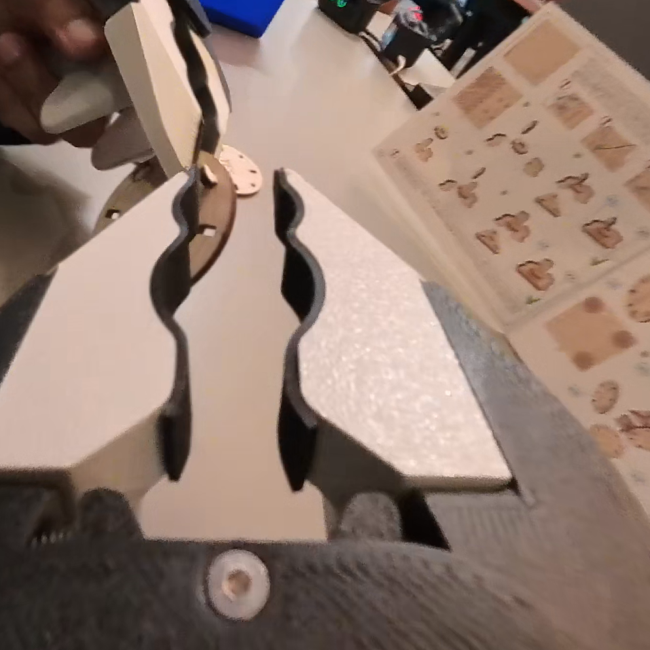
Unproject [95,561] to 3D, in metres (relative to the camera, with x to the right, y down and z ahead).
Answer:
(-0.023, 0.022, 0.054)

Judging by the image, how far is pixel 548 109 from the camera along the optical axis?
383 mm

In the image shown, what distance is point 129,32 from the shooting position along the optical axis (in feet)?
0.479

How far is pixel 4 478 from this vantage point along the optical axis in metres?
0.063

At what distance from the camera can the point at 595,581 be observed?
0.066 metres

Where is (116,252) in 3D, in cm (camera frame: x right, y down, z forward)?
(-4.0, -1.4, 9.3)

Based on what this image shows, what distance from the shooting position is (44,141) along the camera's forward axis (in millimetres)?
215

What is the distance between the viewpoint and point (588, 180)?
375 mm

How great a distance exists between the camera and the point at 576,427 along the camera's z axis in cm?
7.9

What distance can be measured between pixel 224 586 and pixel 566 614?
3.3 centimetres

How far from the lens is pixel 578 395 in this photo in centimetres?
37.8

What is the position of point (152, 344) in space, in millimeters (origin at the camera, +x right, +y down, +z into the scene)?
(-27, 2, 79)

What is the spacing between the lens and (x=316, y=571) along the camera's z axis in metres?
0.057
